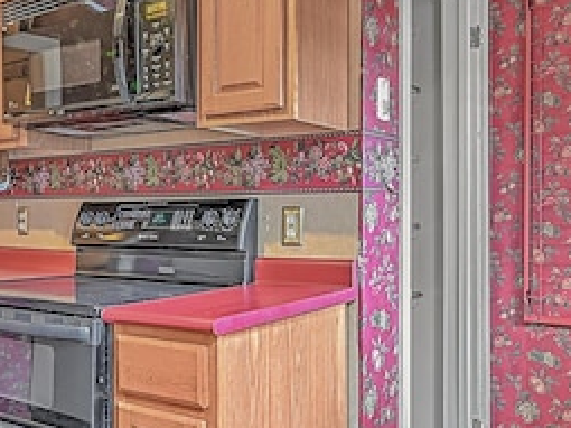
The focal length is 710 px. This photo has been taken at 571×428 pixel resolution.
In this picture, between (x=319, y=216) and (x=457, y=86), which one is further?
(x=457, y=86)

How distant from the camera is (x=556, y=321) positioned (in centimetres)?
292

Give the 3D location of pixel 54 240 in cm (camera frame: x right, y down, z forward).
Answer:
(-95, 11, 287)

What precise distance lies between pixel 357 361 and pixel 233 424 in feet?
1.96

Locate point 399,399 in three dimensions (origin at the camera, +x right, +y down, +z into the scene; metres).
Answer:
(0.36, 0.59, 2.29)

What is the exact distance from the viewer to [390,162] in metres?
2.22

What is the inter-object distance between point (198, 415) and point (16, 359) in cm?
56

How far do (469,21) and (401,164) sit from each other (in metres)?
1.03

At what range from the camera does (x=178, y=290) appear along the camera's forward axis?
202cm

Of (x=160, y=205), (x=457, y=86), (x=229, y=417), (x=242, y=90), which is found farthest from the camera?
(x=457, y=86)

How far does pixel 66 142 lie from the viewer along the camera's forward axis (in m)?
2.68

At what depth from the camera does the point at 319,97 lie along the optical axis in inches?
75.8

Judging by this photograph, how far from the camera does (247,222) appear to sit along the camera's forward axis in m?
2.20

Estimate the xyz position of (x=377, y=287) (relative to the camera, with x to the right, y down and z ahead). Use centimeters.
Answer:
(27, 22, 213)

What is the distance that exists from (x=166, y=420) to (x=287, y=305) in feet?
1.26

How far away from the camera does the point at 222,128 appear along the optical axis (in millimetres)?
2021

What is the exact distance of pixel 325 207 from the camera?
2084mm

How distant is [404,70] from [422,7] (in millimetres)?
1097

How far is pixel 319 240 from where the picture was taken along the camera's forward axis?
2.09 meters

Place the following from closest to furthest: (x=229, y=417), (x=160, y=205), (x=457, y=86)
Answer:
1. (x=229, y=417)
2. (x=160, y=205)
3. (x=457, y=86)

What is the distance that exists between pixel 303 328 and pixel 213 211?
2.02ft

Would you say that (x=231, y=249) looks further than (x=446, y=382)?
No

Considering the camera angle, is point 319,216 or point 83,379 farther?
point 319,216
